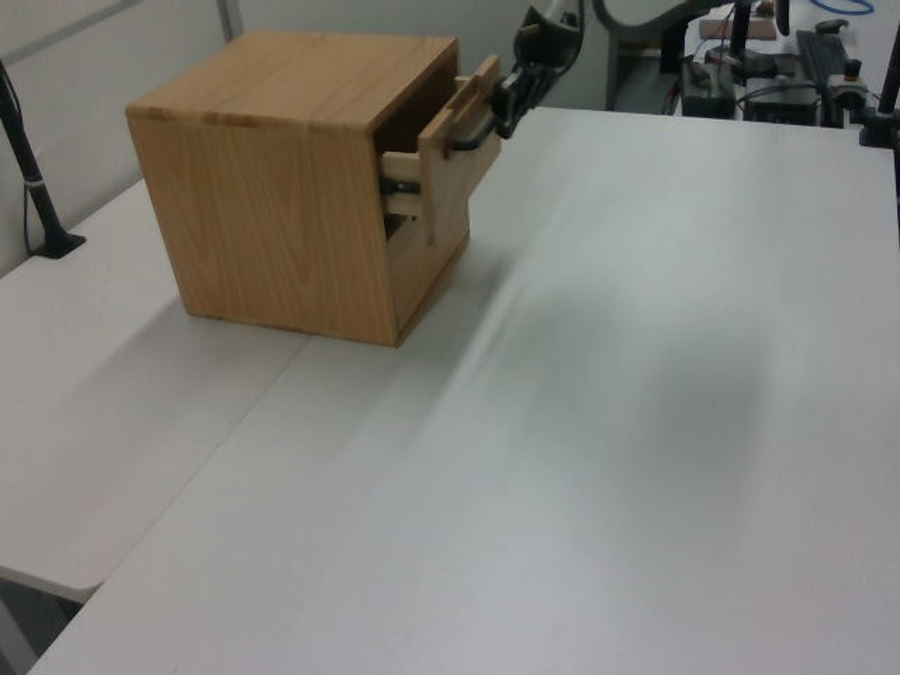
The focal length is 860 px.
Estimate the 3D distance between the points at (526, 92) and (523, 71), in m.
0.038
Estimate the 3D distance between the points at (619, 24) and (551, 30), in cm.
15.2
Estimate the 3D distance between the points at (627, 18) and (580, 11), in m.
0.129
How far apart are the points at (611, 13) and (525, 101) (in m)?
0.230
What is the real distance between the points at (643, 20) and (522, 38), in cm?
20.8
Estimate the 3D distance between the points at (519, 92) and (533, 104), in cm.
5.8
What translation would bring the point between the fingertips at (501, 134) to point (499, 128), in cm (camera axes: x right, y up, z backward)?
-0.3, 0.3, 2.0
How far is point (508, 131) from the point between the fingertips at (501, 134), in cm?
2.1
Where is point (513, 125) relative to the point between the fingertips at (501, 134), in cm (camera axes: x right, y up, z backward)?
1.7, 0.9, 1.1
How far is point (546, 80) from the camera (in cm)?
111.9
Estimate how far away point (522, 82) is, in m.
1.088
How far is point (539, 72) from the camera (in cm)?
110.4
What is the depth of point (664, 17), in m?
0.891
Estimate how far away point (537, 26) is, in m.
1.045
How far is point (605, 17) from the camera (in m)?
0.915
